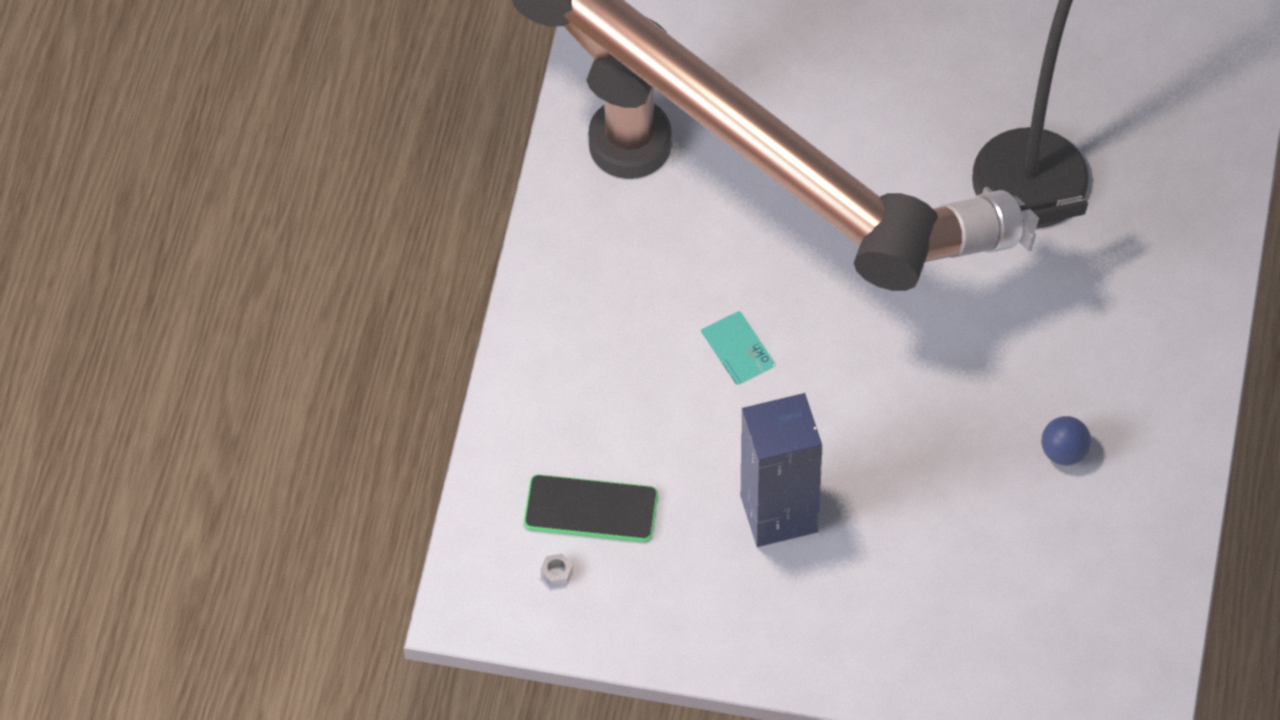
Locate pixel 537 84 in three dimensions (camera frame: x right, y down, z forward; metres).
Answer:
(-0.146, -0.393, 6.481)

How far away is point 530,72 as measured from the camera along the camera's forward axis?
21.299 ft

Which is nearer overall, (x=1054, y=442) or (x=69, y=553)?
(x=1054, y=442)

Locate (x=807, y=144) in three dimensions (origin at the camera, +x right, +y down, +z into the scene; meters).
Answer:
(0.186, -0.240, 5.062)

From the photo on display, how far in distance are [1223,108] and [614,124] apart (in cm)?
73.2

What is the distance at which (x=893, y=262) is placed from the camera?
5006mm

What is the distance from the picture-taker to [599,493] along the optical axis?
5150 millimetres

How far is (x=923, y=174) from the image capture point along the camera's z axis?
17.622ft

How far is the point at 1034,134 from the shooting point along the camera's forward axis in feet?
17.276

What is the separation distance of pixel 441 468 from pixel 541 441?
987 mm

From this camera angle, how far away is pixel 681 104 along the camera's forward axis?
5091mm

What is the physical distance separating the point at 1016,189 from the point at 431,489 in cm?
115.1

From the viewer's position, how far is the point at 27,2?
6.563 meters

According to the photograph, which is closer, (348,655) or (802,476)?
(802,476)

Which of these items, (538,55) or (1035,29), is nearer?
(1035,29)

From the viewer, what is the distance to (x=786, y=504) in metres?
5.051

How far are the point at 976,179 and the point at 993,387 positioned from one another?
273 millimetres
